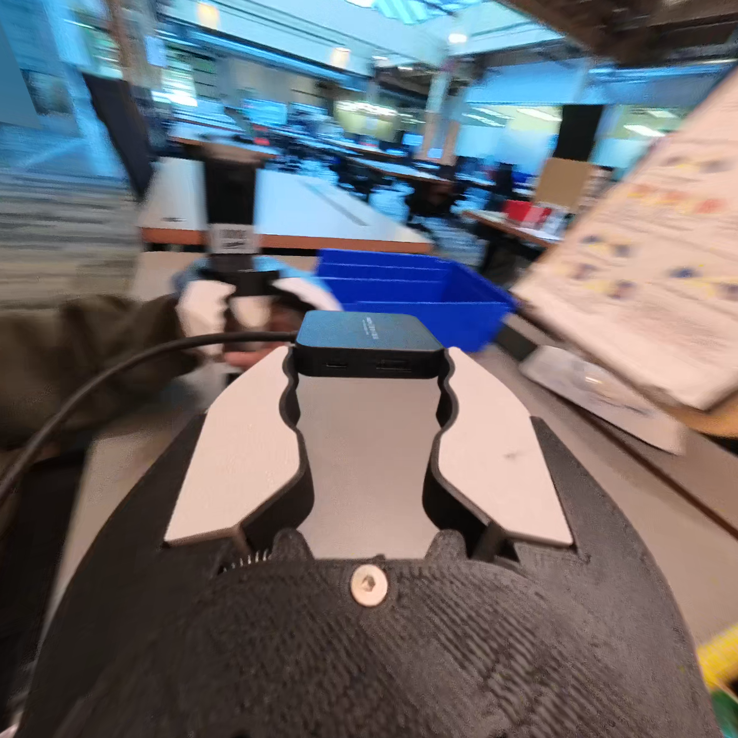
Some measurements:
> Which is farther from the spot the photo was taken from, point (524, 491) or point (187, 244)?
point (187, 244)
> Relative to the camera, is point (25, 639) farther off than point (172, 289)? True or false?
false
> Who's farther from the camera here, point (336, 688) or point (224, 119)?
point (224, 119)
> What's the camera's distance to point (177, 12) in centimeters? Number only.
449.9
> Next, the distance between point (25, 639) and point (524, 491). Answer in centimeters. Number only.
32.3
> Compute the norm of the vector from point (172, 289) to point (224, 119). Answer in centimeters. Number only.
620.3
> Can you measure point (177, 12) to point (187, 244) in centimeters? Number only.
659.2
